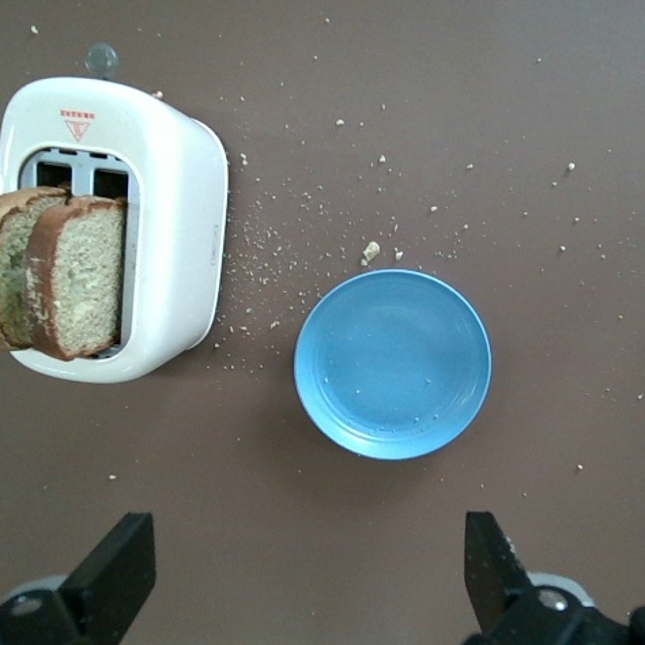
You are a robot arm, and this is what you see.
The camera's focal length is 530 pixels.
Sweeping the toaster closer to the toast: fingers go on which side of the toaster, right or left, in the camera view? right
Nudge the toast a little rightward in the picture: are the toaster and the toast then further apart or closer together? closer together
